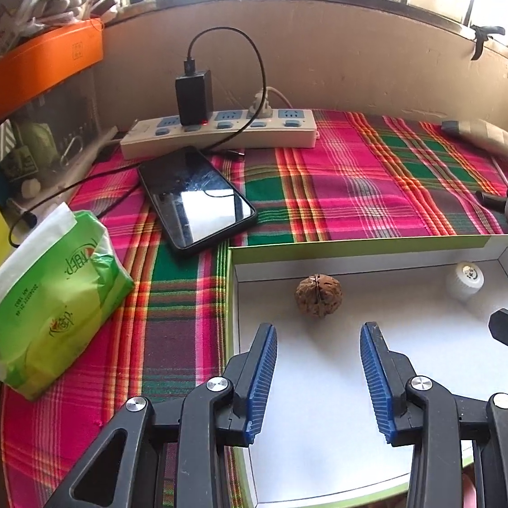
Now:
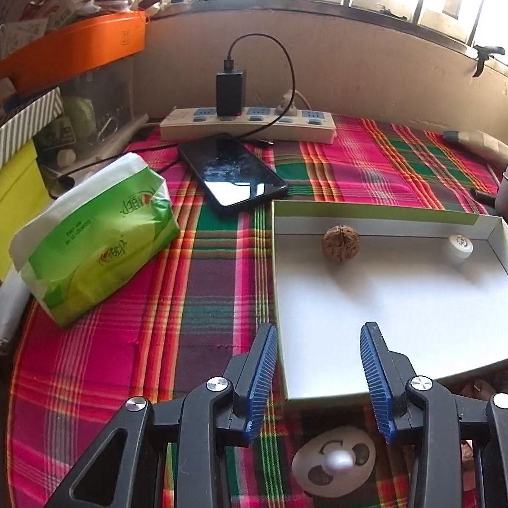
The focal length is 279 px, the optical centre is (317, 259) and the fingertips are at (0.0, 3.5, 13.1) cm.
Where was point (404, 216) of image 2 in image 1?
[399, 248]
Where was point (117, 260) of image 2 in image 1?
[67, 331]
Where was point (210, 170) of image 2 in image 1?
[169, 199]
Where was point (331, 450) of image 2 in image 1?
out of view
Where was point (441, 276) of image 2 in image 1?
[444, 317]
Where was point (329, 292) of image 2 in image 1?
[306, 357]
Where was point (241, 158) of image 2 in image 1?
[204, 178]
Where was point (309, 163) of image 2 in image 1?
[285, 176]
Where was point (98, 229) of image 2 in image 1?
[45, 296]
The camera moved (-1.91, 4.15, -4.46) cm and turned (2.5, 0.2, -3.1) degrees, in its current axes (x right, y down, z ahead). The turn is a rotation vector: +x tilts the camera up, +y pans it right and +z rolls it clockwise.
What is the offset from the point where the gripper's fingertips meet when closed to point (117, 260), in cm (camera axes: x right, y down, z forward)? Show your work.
Match in image 1: (67, 331)
Lens distortion: too large to triangulate
Estimated depth ≈ 16.0 cm
Right of the camera ≈ -14.1 cm
Down from the camera ≈ 0.0 cm
From the fingertips = (right, down, depth) − fingertips = (-14.1, 0.0, 16.0) − (0.0, 3.5, 13.1) = (-14.1, -3.5, 2.9) cm
Between the fingers? no
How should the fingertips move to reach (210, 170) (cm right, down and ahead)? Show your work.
Match in image 1: (169, 199)
Lens distortion: too large to triangulate
Estimated depth ≈ 26.9 cm
Right of the camera ≈ -11.3 cm
Down from the camera ≈ -9.4 cm
From the fingertips = (right, down, depth) − fingertips = (-11.3, -9.4, 26.9) − (0.0, 3.5, 13.1) = (-11.3, -12.9, 13.8) cm
Between the fingers? no
